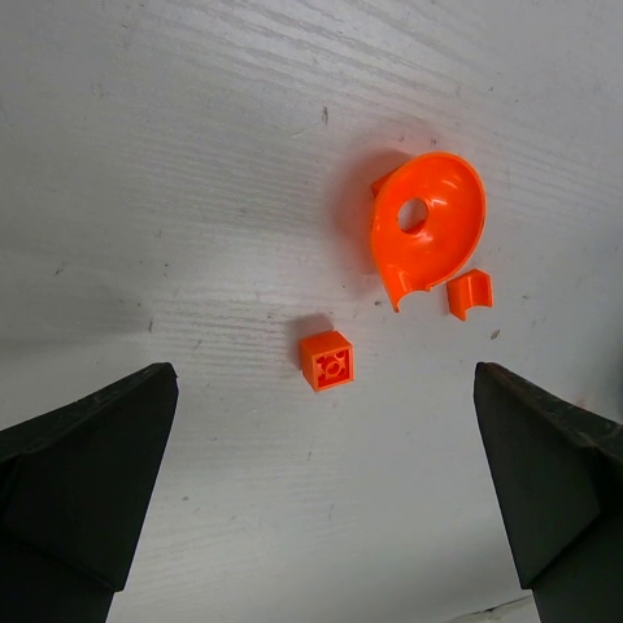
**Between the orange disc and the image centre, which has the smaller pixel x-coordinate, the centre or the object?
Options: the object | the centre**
the centre

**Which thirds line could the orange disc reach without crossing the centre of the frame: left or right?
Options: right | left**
right

